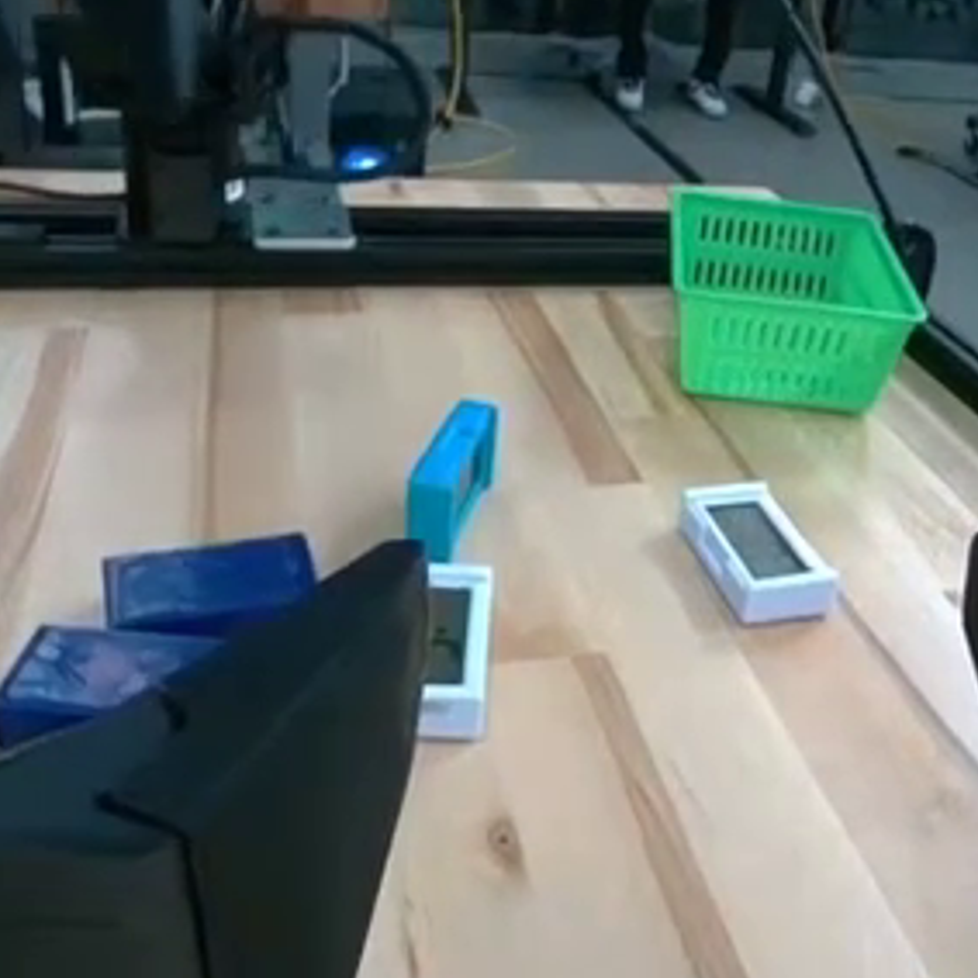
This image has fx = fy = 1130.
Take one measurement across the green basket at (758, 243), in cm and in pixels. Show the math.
True span ≈ 11.2 cm
Opposite edges: (674, 289), (925, 317)
Span in pixels = √((925 − 674)² + (317 − 289)²) = 253 px
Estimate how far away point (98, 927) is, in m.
0.051
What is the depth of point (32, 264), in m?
0.540
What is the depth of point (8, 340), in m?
0.500
